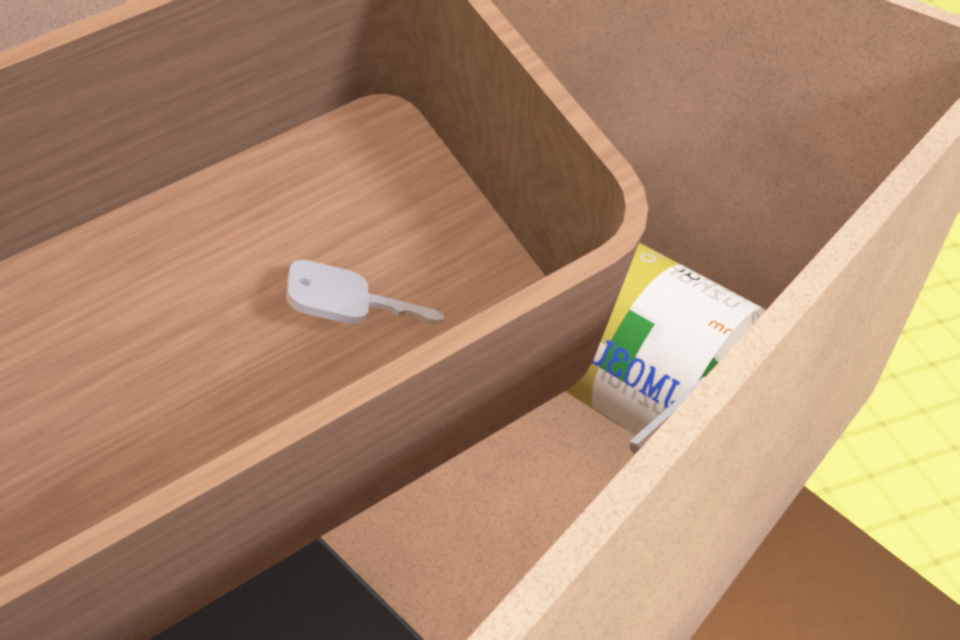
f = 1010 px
**Would you say the spot at column 371, row 343 sits under 27 inches away from the camera? Return JSON.**
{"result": true}

**For this photo, is the spot at column 874, row 90 or the spot at column 0, row 169 closer to the camera? Return JSON.**
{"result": "spot at column 0, row 169"}

**Find the depth of the key at column 343, row 295. Use inches. Roughly is fine. Return JSON.**
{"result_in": 12}

**Which of the two, the spot at column 813, row 624 or the spot at column 112, row 555, is further from the camera? Return JSON.**
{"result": "spot at column 813, row 624"}

**How far apart are the key at column 343, row 295 and the spot at column 310, row 82 in real space, point to point (inches)? Roughly is fine. Return JSON.**
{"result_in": 3}

**what depth is the spot at column 242, row 94 at
Use inches. Roughly is fine. Return JSON.**
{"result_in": 13}

**what depth is the spot at column 310, row 82 at
Use inches. Roughly is fine. Return JSON.**
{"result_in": 14}

